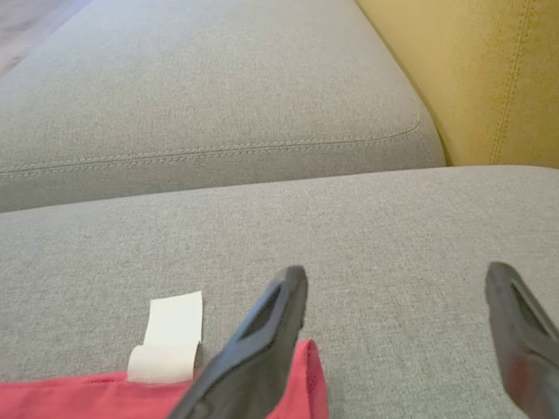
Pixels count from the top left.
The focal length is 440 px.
I need to know if the surface at (265, 334) is closer than 0.2 m to the camera. True or false?
Answer: True.
From where this photo was taken, how far away is the surface at (307, 30), in metres? Use a full sentence.
Answer: The range from the camera to the surface at (307, 30) is 0.699 m.
Quick one: depth of the surface at (481, 316), in metres? Use a full sentence.
Answer: The surface at (481, 316) appears at a camera distance of 0.211 m.
Compare the depth of the surface at (538, 220) and the surface at (152, 50); which is closer to the camera? Use a full sentence.
Answer: Measured from the camera, the closer of the surface at (538, 220) and the surface at (152, 50) is the surface at (538, 220).
Estimate the camera's range to the surface at (378, 139). (in metres) Use a full sentence.
Answer: From the lens, the surface at (378, 139) is about 0.483 m away.
